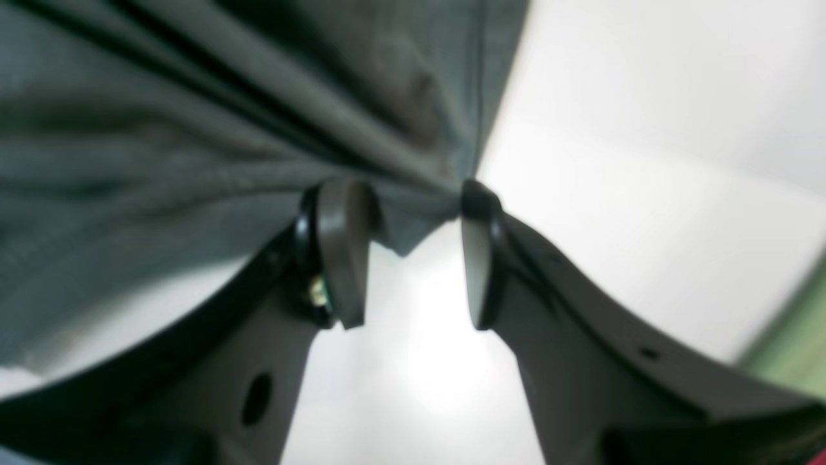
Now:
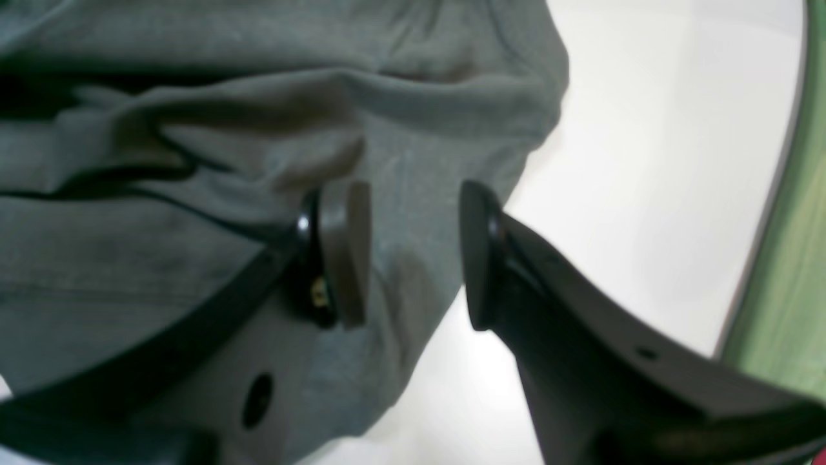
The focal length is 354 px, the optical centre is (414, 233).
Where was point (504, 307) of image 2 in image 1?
on the gripper
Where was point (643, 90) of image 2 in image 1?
[635, 244]
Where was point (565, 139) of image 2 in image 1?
hidden
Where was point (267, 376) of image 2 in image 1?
on the gripper
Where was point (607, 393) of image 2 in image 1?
on the gripper
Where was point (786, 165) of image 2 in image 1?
[760, 342]
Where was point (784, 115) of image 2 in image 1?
[779, 291]
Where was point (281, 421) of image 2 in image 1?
on the gripper
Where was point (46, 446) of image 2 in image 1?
on the gripper
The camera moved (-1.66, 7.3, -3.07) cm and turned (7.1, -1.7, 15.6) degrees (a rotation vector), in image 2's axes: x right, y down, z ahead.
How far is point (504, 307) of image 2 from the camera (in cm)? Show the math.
Match in image 1: it moves with the camera, so can't triangulate
Estimated depth ≈ 8.7 cm
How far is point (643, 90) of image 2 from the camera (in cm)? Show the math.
Match in image 1: (635, 244)
Lens distortion: small
With the camera's turn undone = (635, 244) rotated by (-7.1, 1.7, -15.6) degrees = (651, 225)
Parallax in y = 225 − 90 = 135 px
Pixels from centre = 225 − 233 = -8 px
Depth = (focal length × move down − pixels from centre × move ahead) ÷ parallax = (354 × 7.3 − (-8) × (-3.07)) ÷ 135 = (2584.2 − 24.56) ÷ 135 = 2559.64 ÷ 135 = 19.0 cm
